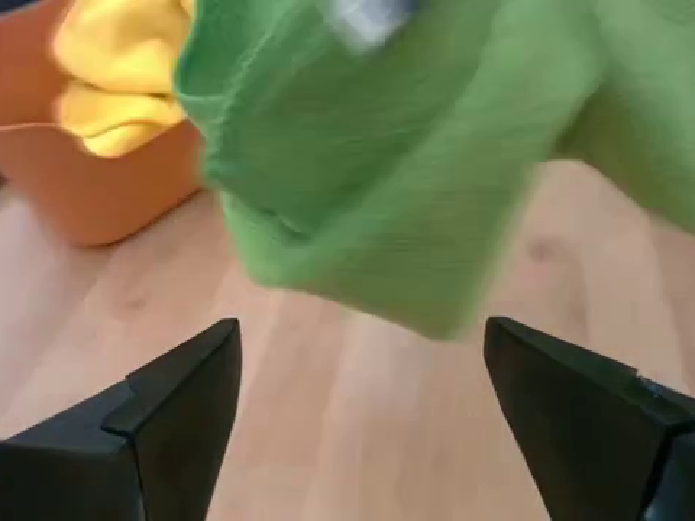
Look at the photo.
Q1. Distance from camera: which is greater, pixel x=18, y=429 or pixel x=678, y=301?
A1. pixel x=678, y=301

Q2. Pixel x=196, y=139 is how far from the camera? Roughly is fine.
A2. 347mm

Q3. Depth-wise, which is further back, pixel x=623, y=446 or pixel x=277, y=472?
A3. pixel x=277, y=472

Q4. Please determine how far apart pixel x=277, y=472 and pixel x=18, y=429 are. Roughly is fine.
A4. 156mm

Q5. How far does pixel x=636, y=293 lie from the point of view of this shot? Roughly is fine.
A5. 303mm

